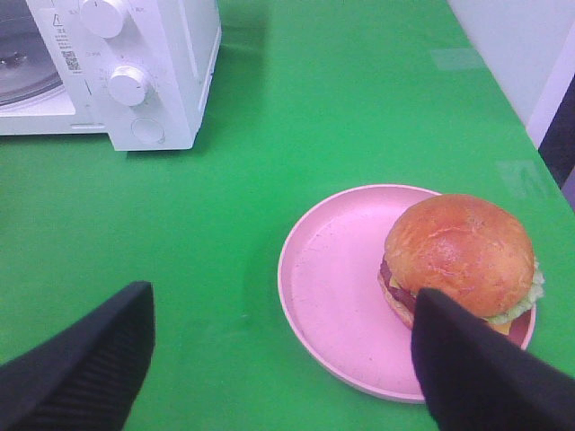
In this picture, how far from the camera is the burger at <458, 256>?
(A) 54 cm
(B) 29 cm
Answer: (B) 29 cm
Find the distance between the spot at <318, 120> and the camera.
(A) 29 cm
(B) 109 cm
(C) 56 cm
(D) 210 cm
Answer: (C) 56 cm
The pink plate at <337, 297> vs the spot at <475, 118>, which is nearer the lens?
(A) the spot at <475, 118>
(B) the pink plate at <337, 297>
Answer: (B) the pink plate at <337, 297>
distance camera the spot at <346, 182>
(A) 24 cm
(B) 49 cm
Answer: (B) 49 cm
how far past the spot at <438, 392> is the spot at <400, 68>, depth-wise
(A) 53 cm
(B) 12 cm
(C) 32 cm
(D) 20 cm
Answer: (A) 53 cm
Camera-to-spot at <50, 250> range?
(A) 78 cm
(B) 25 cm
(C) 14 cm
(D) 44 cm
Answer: (D) 44 cm
